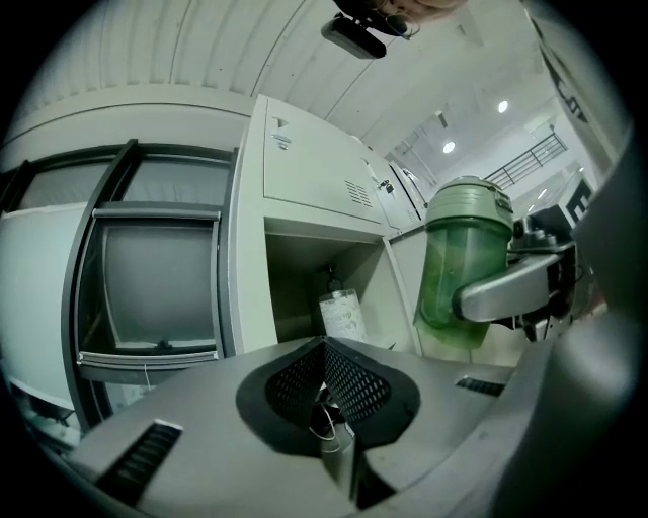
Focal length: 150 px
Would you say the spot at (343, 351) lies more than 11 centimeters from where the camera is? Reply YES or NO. NO
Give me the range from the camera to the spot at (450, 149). Somewhere near 359.1 centimeters.
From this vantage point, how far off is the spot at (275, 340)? That's 12.6 centimeters.
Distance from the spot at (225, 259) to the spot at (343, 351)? They're about 80.7 centimeters apart.
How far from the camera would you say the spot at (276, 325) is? Maybe 49.4 centimeters.
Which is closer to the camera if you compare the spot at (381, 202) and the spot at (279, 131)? The nearer one is the spot at (279, 131).
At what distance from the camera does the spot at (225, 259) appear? Depth: 69.9 centimeters.
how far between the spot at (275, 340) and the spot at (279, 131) About 36.8 centimeters, straight-line.
